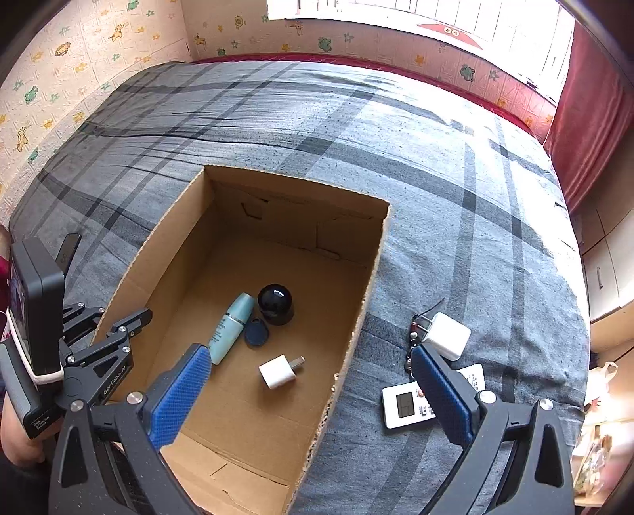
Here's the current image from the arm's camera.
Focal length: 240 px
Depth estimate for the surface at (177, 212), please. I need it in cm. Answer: 22.8
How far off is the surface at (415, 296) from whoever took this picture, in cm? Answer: 28.8
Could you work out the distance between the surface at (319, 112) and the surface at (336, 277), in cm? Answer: 43.1
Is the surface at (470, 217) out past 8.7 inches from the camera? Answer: yes
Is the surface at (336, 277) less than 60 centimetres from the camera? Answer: yes
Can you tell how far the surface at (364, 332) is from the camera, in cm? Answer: 27.2
